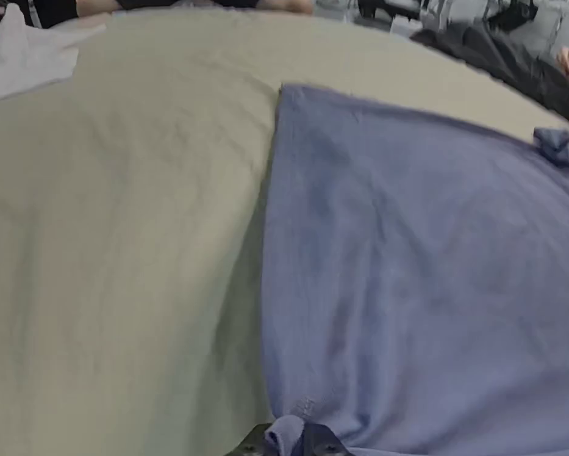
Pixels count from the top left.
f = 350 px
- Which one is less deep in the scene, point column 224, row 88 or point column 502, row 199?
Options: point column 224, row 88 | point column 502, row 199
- point column 502, row 199
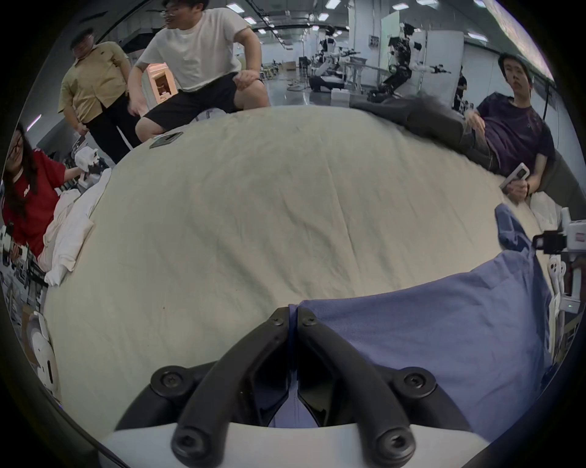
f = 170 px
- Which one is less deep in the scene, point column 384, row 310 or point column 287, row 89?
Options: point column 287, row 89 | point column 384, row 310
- point column 384, row 310
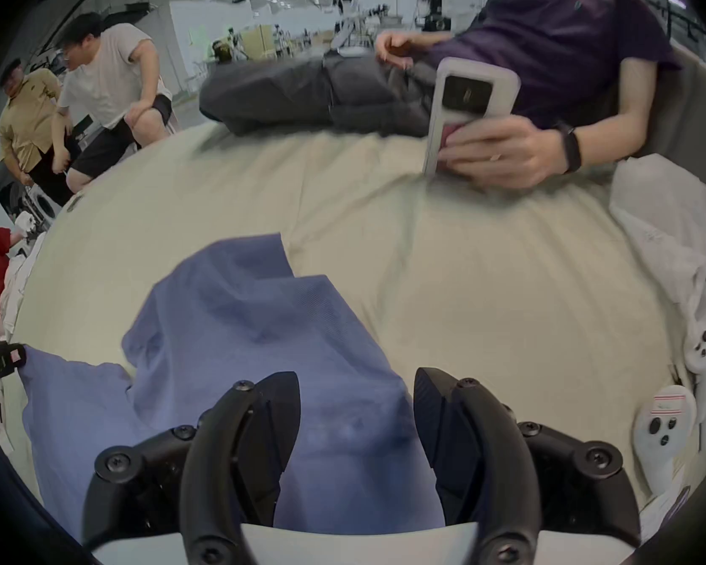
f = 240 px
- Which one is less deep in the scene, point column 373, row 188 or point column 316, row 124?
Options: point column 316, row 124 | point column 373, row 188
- point column 373, row 188
